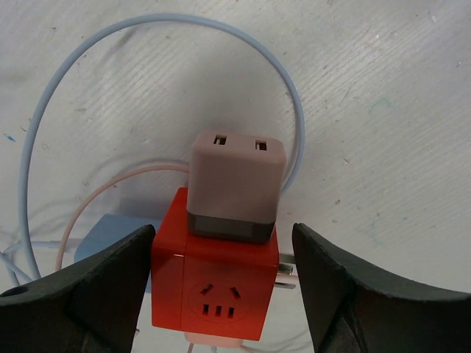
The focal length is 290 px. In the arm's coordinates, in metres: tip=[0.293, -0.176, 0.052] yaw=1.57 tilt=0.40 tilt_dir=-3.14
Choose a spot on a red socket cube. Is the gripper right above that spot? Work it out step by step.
Red socket cube: at (214, 295)
Going straight down, the gripper lands at: (224, 226)
Error right in the image ~ -0.004 m
Error up in the image ~ -0.023 m
Image right, in the arm's axes = (cos(yaw), sin(yaw)) = (cos(1.57), sin(1.57)) = (0.001, 1.000)
Image up, in the arm's axes = (-sin(yaw), cos(yaw)) = (-1.000, 0.001)
Move = error right * image right + error up * image up = -0.004 * (0.001, 1.000) + (-0.023) * (-1.000, 0.001) = (0.023, -0.004) m
Target = tip + move = (0.293, -0.176) + (0.023, -0.004) = (0.316, -0.180) m
Length of the move = sqrt(0.023**2 + (-0.004)**2) = 0.023 m
Lined up (within 0.02 m)? 0.023 >= 0.02, so no
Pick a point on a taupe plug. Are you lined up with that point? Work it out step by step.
Taupe plug: at (234, 187)
Going straight down, the gripper lands at: (224, 226)
Error right in the image ~ 0.005 m
Error up in the image ~ 0.028 m
Image right, in the arm's axes = (cos(yaw), sin(yaw)) = (cos(1.57), sin(1.57)) = (0.001, 1.000)
Image up, in the arm's axes = (-sin(yaw), cos(yaw)) = (-1.000, 0.001)
Move = error right * image right + error up * image up = 0.005 * (0.001, 1.000) + 0.028 * (-1.000, 0.001) = (-0.028, 0.005) m
Target = tip + move = (0.293, -0.176) + (-0.028, 0.005) = (0.265, -0.171) m
Length of the move = sqrt((-0.028)**2 + 0.005**2) = 0.028 m
Lined up (within 0.02 m)? 0.028 >= 0.02, so no
